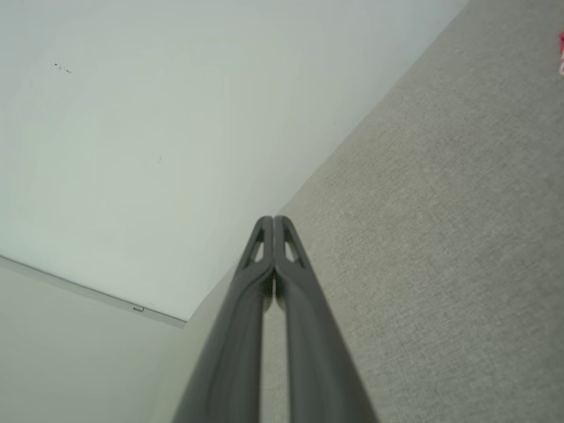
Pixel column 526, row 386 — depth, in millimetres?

139 millimetres

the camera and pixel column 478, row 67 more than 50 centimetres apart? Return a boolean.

False

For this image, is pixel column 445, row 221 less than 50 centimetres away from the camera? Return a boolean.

True

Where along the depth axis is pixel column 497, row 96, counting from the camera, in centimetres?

22.6 centimetres

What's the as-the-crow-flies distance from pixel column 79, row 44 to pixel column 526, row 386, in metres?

0.778 metres

